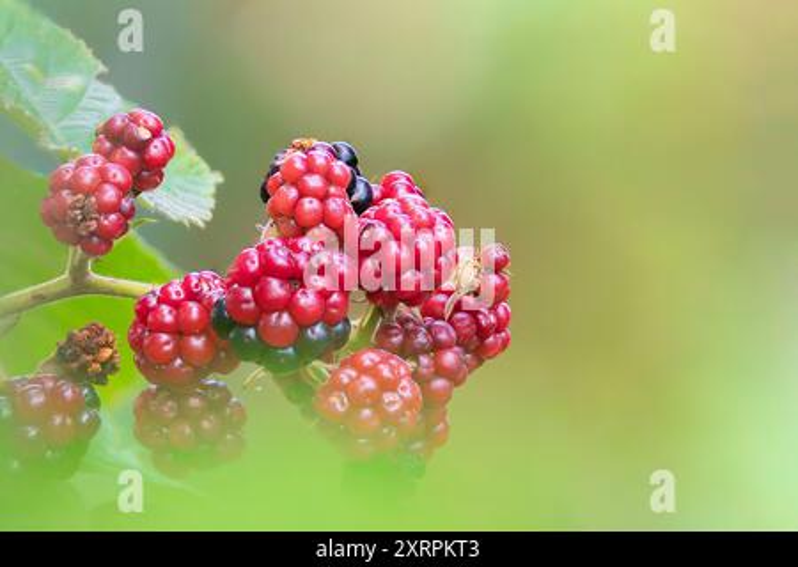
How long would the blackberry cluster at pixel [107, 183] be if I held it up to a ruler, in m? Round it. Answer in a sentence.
The longest measurement of the blackberry cluster at pixel [107, 183] is around 0.02 m.

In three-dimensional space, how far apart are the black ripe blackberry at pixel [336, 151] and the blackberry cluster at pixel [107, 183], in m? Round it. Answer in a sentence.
As the crow flies, the black ripe blackberry at pixel [336, 151] to the blackberry cluster at pixel [107, 183] is 0.03 m.

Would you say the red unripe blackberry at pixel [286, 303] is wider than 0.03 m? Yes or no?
No

